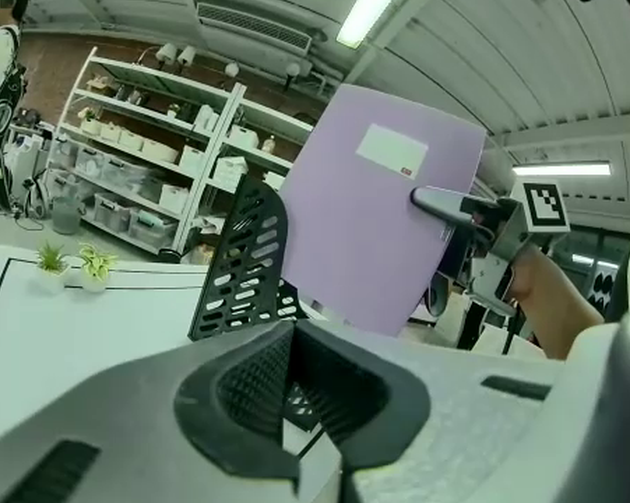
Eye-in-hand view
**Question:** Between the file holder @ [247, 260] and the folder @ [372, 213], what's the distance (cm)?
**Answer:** 18.9 centimeters

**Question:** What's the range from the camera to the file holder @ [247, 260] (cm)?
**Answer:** 30.4 centimeters

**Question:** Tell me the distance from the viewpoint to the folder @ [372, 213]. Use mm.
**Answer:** 277 millimeters

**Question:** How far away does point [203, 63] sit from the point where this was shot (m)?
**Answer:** 1.885 meters

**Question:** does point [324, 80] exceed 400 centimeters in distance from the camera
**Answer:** no

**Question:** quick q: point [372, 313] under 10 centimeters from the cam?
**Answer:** no

